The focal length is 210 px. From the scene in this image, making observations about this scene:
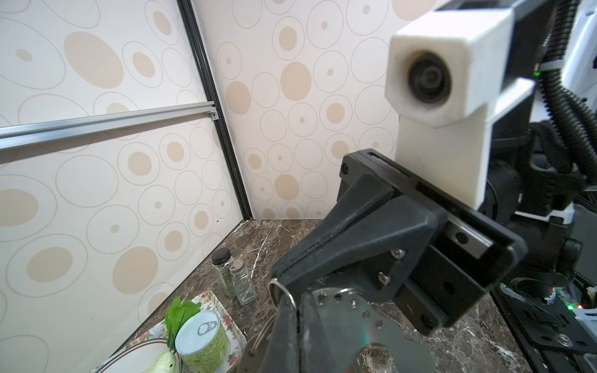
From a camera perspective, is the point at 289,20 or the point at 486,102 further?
the point at 289,20

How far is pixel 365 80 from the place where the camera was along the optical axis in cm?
60.3

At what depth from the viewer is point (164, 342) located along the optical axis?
0.40m

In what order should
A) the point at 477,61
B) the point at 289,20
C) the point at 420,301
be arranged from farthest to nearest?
the point at 289,20 > the point at 420,301 > the point at 477,61

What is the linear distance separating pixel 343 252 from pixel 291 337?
0.134 feet

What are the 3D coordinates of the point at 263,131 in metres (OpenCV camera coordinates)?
(-0.119, -0.191, 0.768)

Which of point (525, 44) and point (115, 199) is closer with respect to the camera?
point (525, 44)

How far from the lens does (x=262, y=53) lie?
669 mm

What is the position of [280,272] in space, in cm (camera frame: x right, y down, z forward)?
(-0.7, 3.8, 9.9)

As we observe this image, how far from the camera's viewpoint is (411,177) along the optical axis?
5.02 inches

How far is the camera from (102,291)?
45.6cm

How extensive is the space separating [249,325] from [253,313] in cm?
2.6

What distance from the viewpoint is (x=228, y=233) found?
2.698 ft

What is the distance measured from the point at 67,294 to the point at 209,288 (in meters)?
0.27

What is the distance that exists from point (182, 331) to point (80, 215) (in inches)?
12.36

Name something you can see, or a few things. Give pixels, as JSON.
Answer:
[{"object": "thin wire ring", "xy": [285, 290]}]

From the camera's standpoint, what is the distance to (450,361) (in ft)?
1.00

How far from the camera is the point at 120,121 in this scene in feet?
1.58
